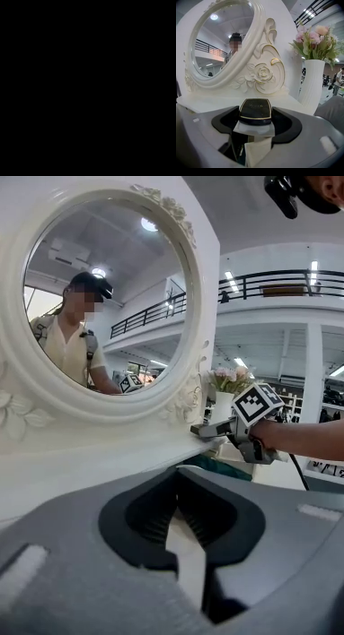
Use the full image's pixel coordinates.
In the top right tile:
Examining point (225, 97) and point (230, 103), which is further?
point (225, 97)

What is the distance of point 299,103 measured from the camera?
147 millimetres

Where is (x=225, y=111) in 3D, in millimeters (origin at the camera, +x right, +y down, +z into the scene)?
(-58, 48, 68)

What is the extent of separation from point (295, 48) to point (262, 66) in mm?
149

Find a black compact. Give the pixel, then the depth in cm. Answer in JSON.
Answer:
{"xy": [255, 111], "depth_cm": 10.1}

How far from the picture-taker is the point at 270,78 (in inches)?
6.28

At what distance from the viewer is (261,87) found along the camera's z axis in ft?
0.584

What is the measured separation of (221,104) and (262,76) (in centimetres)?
17.7

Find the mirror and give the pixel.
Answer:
(225, 43)

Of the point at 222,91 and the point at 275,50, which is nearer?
the point at 275,50

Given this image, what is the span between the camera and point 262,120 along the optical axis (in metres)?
0.088

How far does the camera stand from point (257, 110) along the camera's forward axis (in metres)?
0.103

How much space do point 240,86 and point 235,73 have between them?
0.054 m

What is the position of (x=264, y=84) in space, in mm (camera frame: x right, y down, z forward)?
(15, 3, 174)

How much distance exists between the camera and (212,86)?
160 mm

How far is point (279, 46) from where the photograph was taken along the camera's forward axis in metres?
0.184

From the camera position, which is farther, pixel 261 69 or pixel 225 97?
pixel 225 97

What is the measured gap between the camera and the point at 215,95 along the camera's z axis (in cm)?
17.9

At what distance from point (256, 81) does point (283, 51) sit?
189mm
